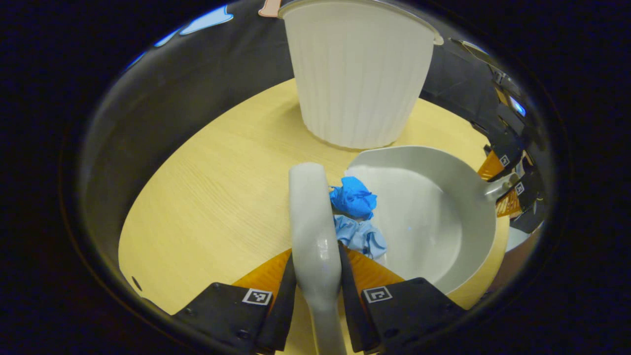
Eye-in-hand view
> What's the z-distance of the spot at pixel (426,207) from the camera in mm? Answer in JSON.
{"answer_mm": 168}
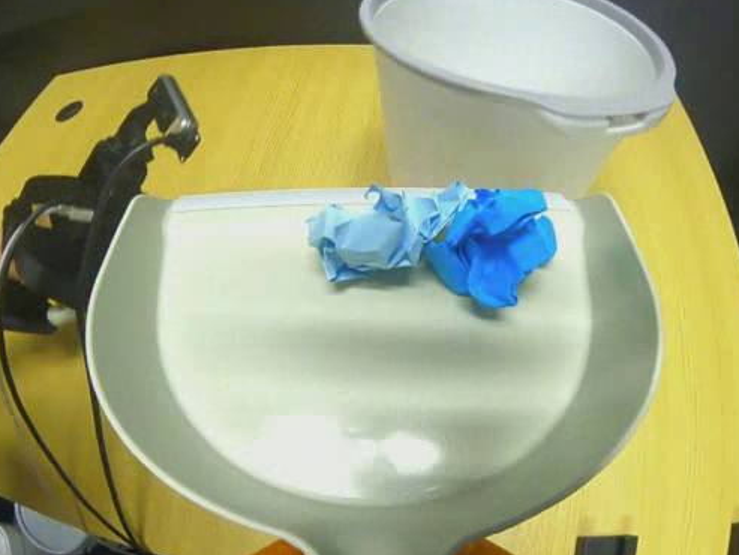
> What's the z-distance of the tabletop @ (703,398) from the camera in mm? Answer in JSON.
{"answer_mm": 342}
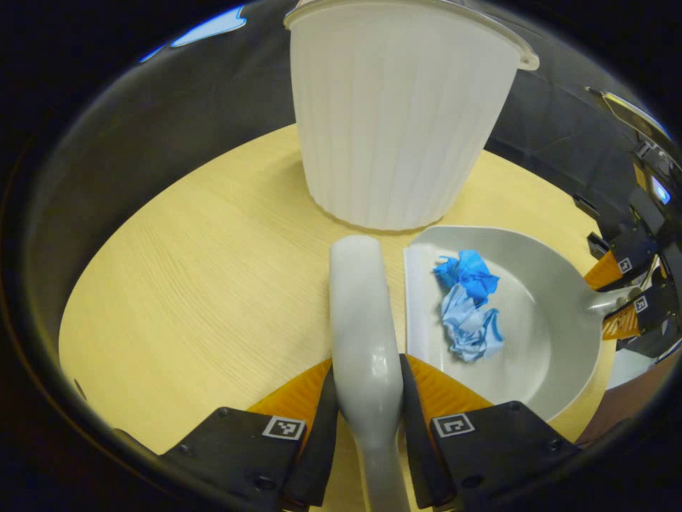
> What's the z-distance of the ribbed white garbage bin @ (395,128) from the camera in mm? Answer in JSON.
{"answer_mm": 123}
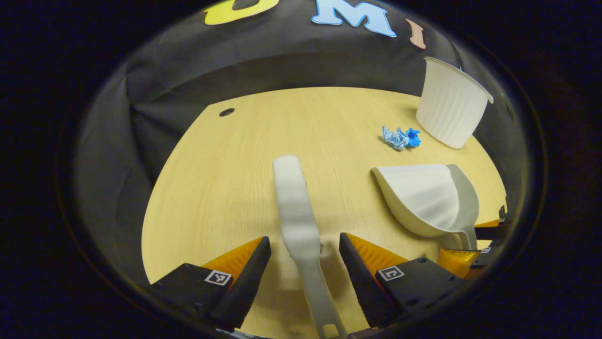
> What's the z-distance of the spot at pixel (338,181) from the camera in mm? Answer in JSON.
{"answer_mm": 235}
